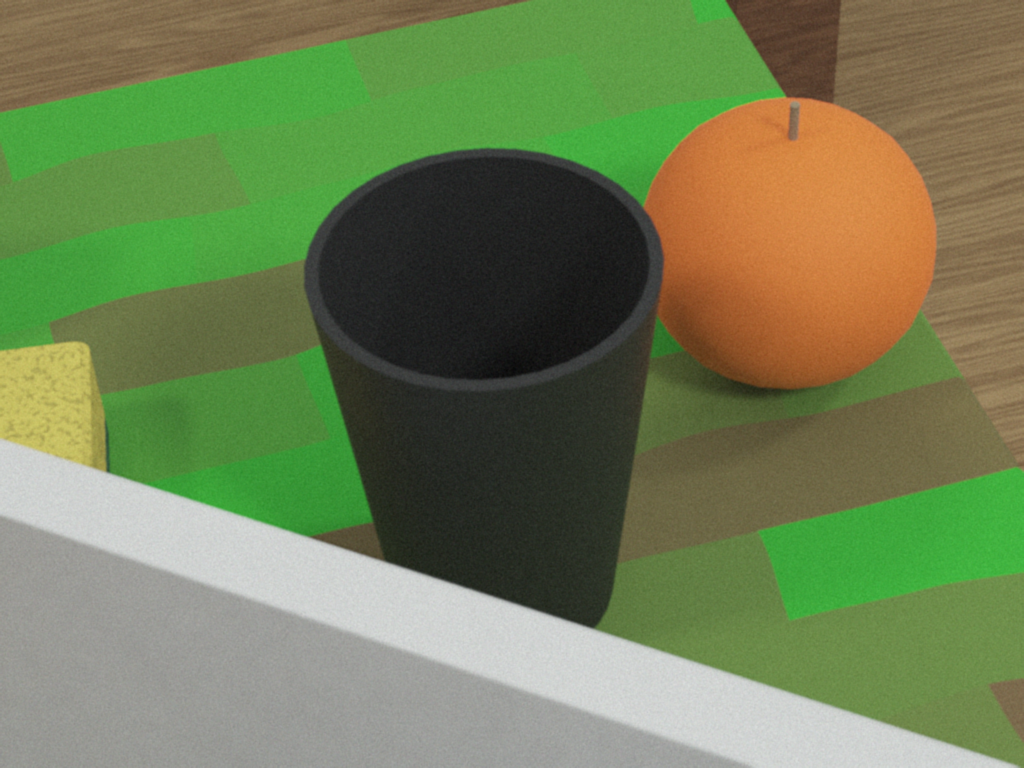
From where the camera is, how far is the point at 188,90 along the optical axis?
68.4 centimetres

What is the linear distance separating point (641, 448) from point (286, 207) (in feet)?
0.446

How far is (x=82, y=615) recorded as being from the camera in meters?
0.347

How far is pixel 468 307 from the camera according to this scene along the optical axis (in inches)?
20.55

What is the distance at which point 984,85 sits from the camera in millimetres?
1814

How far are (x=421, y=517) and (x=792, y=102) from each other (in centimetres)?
14.0

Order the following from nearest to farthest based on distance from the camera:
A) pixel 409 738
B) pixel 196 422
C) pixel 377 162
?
pixel 409 738 → pixel 196 422 → pixel 377 162

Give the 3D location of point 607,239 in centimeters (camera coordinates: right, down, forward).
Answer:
(2.1, -3.1, 49.5)

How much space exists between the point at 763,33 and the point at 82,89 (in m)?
0.574

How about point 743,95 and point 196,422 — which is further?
point 743,95

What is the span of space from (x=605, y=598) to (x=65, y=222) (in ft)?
0.683

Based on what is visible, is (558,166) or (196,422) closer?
(558,166)

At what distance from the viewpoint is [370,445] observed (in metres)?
0.478

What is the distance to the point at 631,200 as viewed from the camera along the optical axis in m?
0.485

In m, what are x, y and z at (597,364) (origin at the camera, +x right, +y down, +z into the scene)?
(0.017, -0.004, 0.453)

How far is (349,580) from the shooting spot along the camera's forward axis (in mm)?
326

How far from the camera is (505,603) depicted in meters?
0.322
